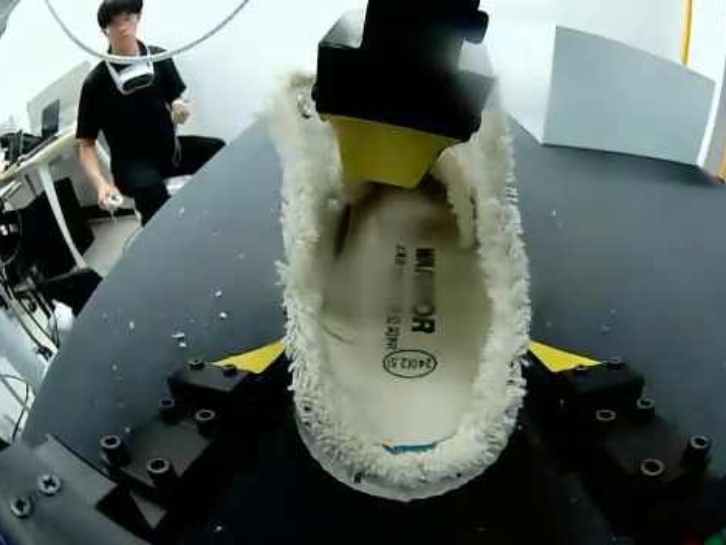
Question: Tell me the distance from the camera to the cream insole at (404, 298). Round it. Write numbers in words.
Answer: Thirteen centimetres.

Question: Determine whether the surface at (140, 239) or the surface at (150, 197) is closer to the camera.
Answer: The surface at (140, 239).

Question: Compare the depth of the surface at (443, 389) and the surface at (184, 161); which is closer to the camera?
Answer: The surface at (443, 389).

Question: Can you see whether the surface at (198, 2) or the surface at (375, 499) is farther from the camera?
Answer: The surface at (198, 2).

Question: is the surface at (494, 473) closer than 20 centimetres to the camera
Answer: Yes.

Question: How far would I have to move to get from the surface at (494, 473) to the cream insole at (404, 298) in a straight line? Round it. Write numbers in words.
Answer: Eight centimetres.

